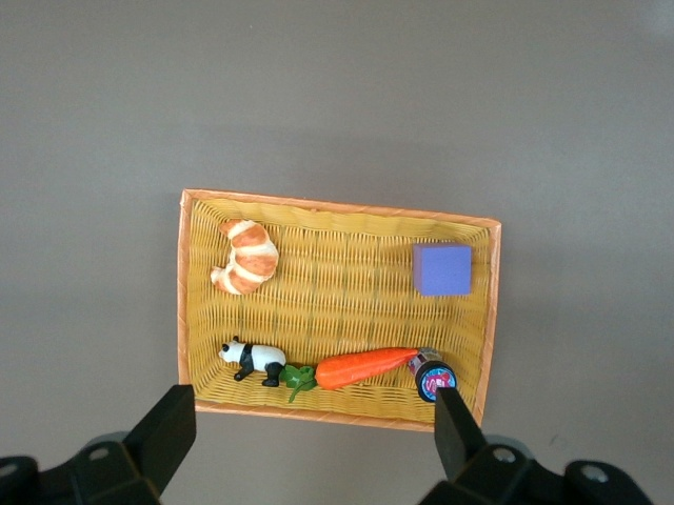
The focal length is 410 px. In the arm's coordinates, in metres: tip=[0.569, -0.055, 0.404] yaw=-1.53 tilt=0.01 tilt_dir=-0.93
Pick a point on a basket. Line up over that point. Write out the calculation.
Basket: at (340, 295)
Going straight down, the gripper lands at: (330, 278)
Error right in the image: about 0.013 m
Error up in the image: about -0.024 m
Image right, in the arm's axes = (cos(yaw), sin(yaw)) = (cos(-1.53), sin(-1.53)) = (0.041, -0.999)
Image up, in the arm's axes = (-sin(yaw), cos(yaw)) = (0.999, 0.041)
Move = error right * image right + error up * image up = 0.013 * (0.041, -0.999) + (-0.024) * (0.999, 0.041) = (-0.023, -0.014) m
Goal = tip + move = (0.569, -0.055) + (-0.023, -0.014) = (0.546, -0.069) m
Length of the move = sqrt((-0.023)^2 + (-0.014)^2) = 0.027 m
Lined up already (within 0.02 m)? 0.027 >= 0.02, so no
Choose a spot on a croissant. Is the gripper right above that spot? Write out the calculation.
Croissant: at (254, 255)
Going straight down, the gripper lands at: (330, 278)
Error right in the image: about -0.094 m
Error up in the image: about 0.038 m
Image right, in the arm's axes = (cos(yaw), sin(yaw)) = (cos(-1.53), sin(-1.53)) = (0.041, -0.999)
Image up, in the arm's axes = (-sin(yaw), cos(yaw)) = (0.999, 0.041)
Move = error right * image right + error up * image up = -0.094 * (0.041, -0.999) + 0.038 * (0.999, 0.041) = (0.034, 0.095) m
Goal = tip + move = (0.569, -0.055) + (0.034, 0.095) = (0.603, 0.040) m
Length of the move = sqrt(0.034^2 + 0.095^2) = 0.101 m
Lined up (within 0.02 m)? 0.101 >= 0.02, so no
